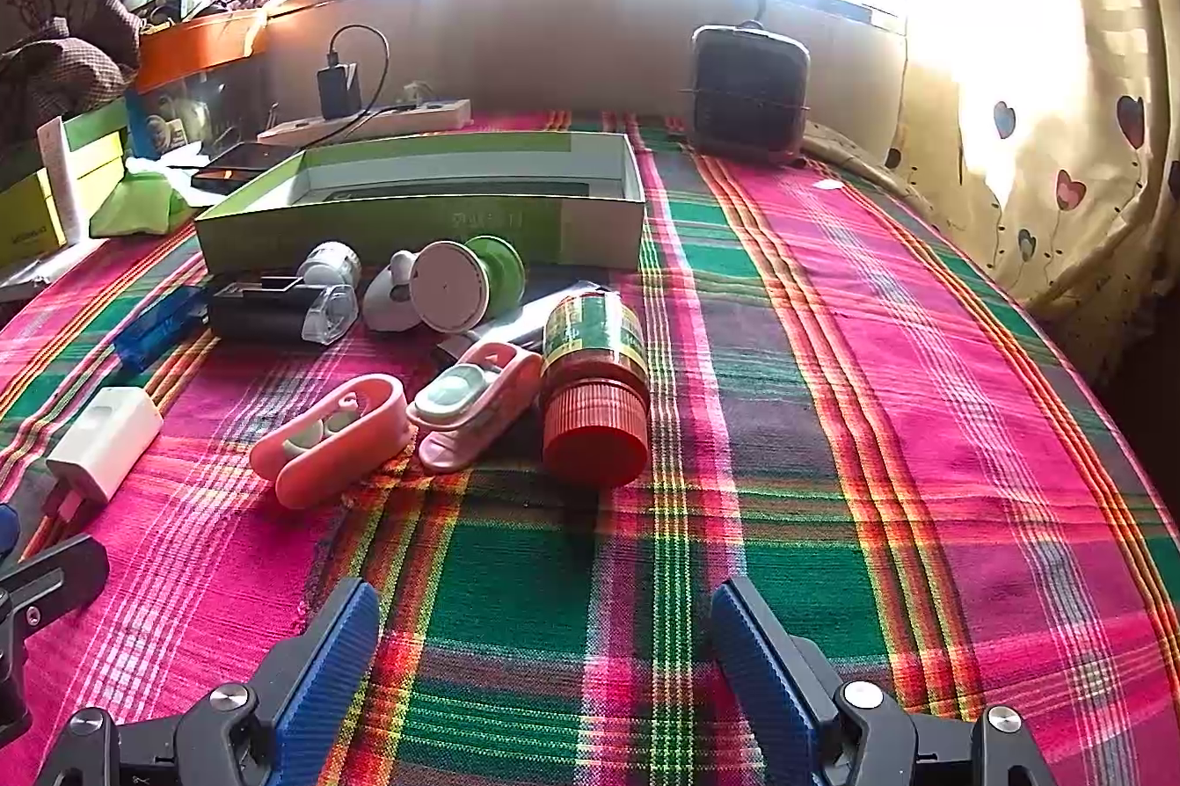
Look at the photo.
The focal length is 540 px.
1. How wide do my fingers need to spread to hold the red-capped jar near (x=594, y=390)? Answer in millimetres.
29 millimetres
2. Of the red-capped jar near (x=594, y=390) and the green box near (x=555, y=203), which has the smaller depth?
the red-capped jar
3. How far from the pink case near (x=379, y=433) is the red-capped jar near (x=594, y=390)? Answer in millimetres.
61 millimetres
